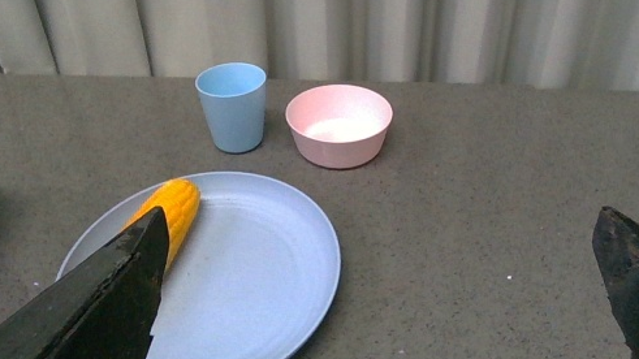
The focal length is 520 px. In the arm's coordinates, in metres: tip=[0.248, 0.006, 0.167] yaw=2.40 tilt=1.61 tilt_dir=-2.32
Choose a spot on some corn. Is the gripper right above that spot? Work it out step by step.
Corn: at (178, 195)
Going straight down, the gripper lands: below the image
Gap right in the image: about -0.150 m
Gap up in the image: about 0.297 m
Image right, in the arm's axes = (cos(yaw), sin(yaw)) = (cos(2.40), sin(2.40)) = (-0.737, 0.675)
Image up, in the arm's axes = (-sin(yaw), cos(yaw)) = (-0.675, -0.737)
Move = gap right * image right + gap up * image up = -0.150 * (-0.737, 0.675) + 0.297 * (-0.675, -0.737) = (-0.090, -0.320) m
New position = tip + move = (0.248, 0.006) + (-0.090, -0.320) = (0.158, -0.314) m
Distance to move = sqrt((-0.090)^2 + (-0.320)^2) = 0.332 m
Lined up (within 0.02 m)? 0.332 >= 0.02, so no
